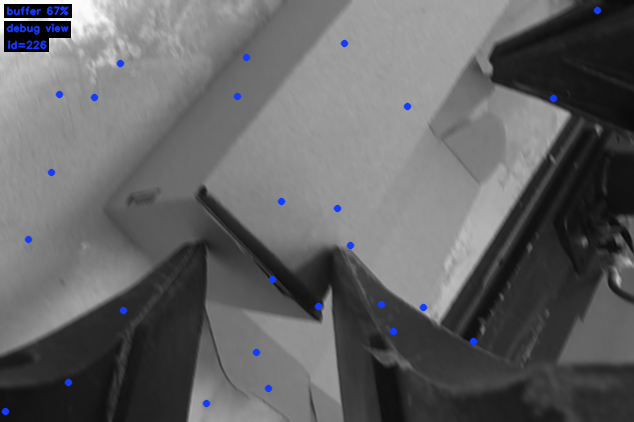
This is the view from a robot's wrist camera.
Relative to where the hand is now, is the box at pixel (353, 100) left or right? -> right
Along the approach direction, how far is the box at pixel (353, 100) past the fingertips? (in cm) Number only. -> 3.9
